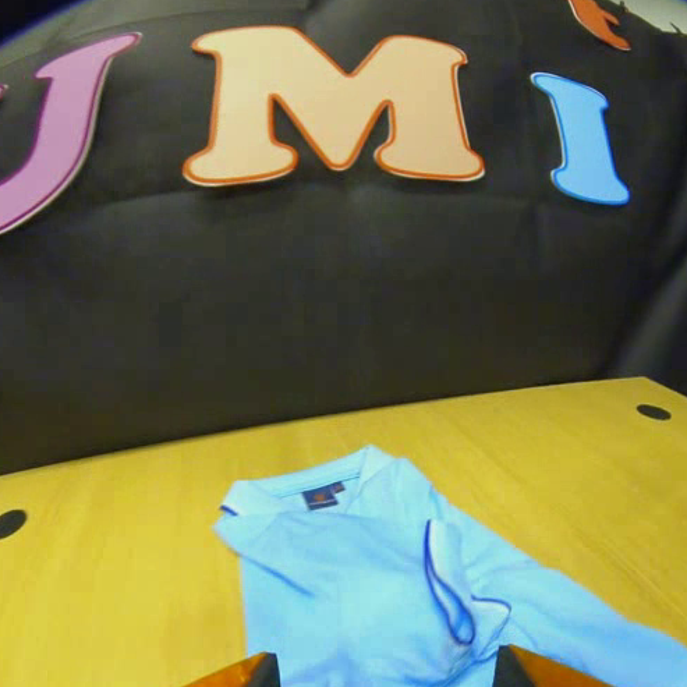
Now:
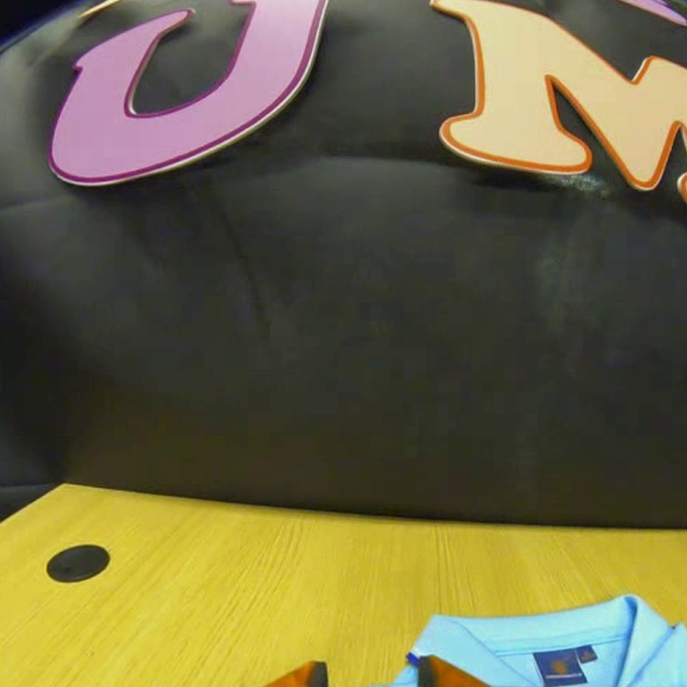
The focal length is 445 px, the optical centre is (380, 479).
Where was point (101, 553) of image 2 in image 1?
[19, 513]
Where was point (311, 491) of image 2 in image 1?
[148, 433]
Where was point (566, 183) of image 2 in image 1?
[281, 181]
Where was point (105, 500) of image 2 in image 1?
[6, 483]
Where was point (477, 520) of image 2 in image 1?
[266, 427]
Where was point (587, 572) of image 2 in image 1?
[349, 440]
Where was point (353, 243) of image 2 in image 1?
[137, 259]
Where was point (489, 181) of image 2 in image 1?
[224, 193]
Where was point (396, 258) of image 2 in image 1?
[167, 263]
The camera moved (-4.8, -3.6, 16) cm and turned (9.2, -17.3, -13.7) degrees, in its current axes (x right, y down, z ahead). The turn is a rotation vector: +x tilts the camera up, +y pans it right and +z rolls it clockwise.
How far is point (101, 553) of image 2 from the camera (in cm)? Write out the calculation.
Match in image 1: (19, 513)
Lens distortion: too large to triangulate
Depth by eye: about 28.8 cm
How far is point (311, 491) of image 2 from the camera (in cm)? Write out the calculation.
Match in image 1: (148, 433)
Lens distortion: too large to triangulate
Depth by eye: about 36.2 cm
